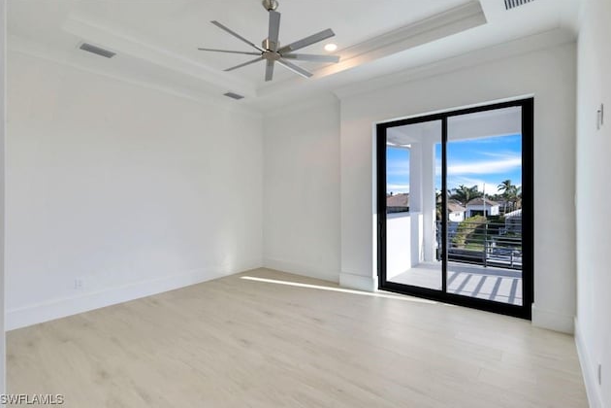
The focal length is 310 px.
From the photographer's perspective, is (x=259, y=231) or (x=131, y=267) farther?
(x=259, y=231)

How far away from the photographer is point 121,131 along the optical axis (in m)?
3.88

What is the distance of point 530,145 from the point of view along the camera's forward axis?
3203 millimetres

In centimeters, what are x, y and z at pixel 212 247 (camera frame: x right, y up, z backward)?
(-147, -69, -495)

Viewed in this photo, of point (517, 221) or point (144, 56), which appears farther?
point (517, 221)

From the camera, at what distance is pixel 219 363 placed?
244 cm

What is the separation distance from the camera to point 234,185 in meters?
5.28

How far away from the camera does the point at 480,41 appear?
3094 millimetres

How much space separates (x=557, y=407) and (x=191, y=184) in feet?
14.9

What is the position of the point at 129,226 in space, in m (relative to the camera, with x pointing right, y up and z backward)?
(-2.25, -0.29, -3.97)

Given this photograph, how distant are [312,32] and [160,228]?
316 cm

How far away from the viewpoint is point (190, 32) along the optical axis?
3.26 m

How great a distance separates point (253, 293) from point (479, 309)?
9.04 ft

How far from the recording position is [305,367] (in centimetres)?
237

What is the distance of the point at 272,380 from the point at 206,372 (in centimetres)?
51

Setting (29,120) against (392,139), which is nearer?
(29,120)

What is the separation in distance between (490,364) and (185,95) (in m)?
4.75

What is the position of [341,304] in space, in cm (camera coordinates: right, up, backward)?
(44, -122, -377)

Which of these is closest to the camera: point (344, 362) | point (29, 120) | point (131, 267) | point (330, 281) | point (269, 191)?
point (344, 362)

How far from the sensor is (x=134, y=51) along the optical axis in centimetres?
342

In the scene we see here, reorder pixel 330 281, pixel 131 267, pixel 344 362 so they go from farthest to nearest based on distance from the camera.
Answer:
1. pixel 330 281
2. pixel 131 267
3. pixel 344 362

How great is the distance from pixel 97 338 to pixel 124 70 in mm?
3003

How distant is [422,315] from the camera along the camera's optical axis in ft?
11.2
